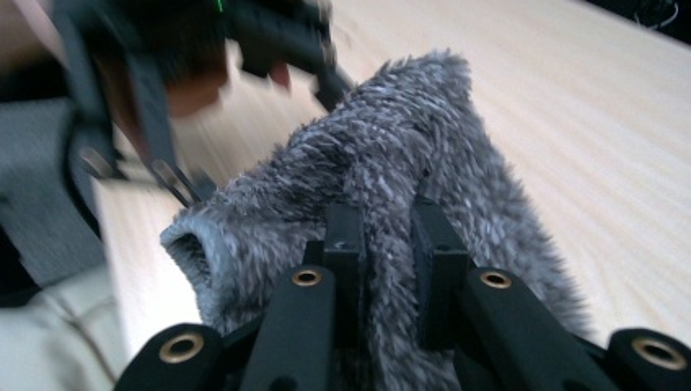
Operator: Where along the depth axis is pixel (579, 25), counting from the camera?
A: 24 in
B: 17 in
C: 12 in
Robot: B
Operator: Identify the one closer to the camera: pixel (641, 175) or pixel (429, 224).
A: pixel (429, 224)
B: pixel (641, 175)
Robot: A
Operator: From this vantage point, how far off is pixel (620, 250)?
A: 9 in
B: 18 in
C: 2 in
D: 4 in
Robot: A
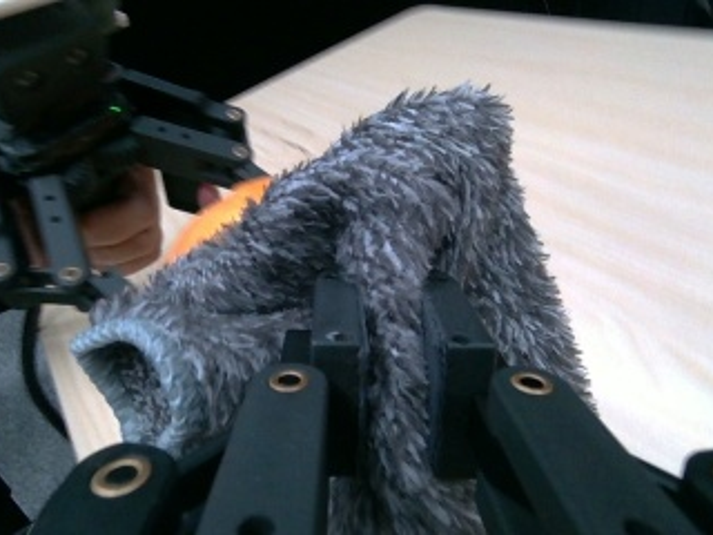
Operator: Where along the depth axis is pixel (431, 317), counting from the camera?
A: 6 in
B: 3 in
C: 2 in
D: 1 in
Robot: B
Operator: Identify the one closer to the camera: pixel (506, 199) or pixel (304, 406).
A: pixel (304, 406)
B: pixel (506, 199)
Robot: A
Operator: From this vantage point, how far off is pixel (25, 255)?
A: 10 in
B: 6 in
Robot: B
